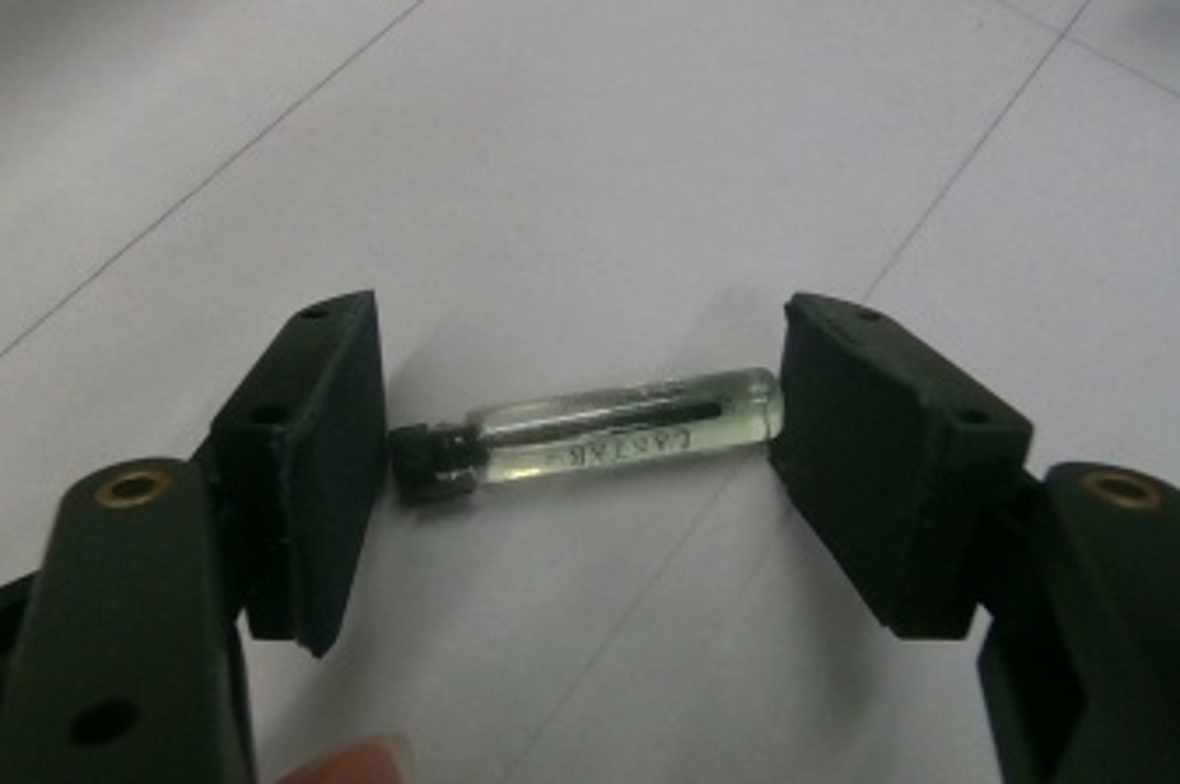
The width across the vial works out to 0.010 m.
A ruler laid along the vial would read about 0.051 m.
